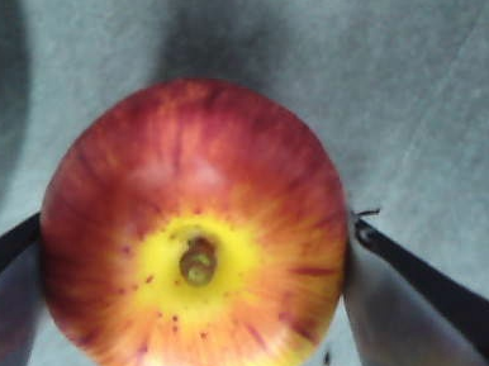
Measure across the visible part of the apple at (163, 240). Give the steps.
True span ~ 6.1 cm
Opposite edges: (42, 244), (346, 236)
Span in the image = sqrt((346 - 42)**2 + (244 - 236)**2) = 304 px
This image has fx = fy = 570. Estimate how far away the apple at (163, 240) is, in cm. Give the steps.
Distance = focal length * true span / span in the image = 570 * 6.1 / 304 = 11.4 cm
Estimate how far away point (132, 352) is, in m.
0.108
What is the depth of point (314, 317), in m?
0.112
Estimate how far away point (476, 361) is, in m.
0.078
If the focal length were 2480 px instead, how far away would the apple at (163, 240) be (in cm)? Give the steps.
Distance = focal length * true span / span in the image = 2480 * 6.1 / 304 = 49.8 cm
